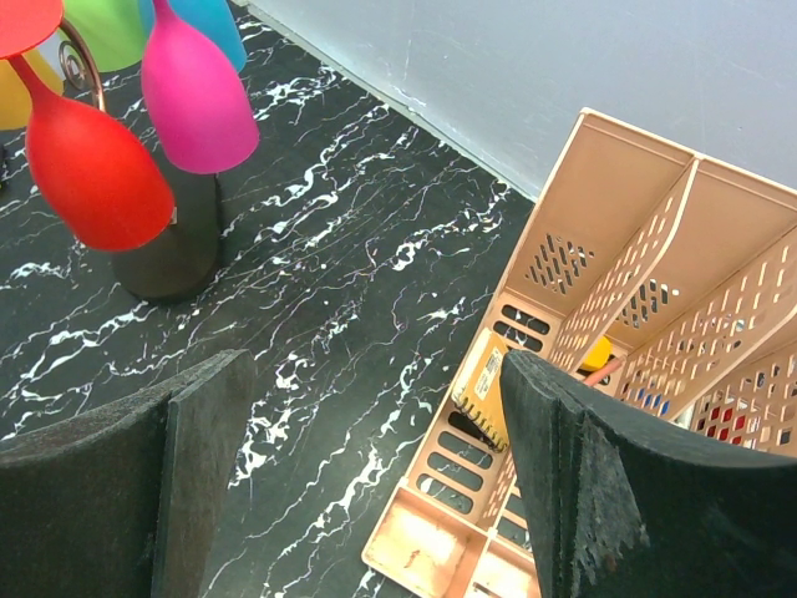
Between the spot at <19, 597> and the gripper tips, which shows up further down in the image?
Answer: The spot at <19, 597> is further down in the image.
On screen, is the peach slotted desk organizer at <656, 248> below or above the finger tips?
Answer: In the image, the peach slotted desk organizer at <656, 248> is above the finger tips.
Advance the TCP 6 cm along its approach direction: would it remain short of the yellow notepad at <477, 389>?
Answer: yes
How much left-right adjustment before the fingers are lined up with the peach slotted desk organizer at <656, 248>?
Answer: Roughly 17.5 cm to the right.
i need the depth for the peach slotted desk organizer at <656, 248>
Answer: Its depth is about 31.1 cm.
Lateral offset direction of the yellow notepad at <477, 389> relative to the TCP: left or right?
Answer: Right, that's it.
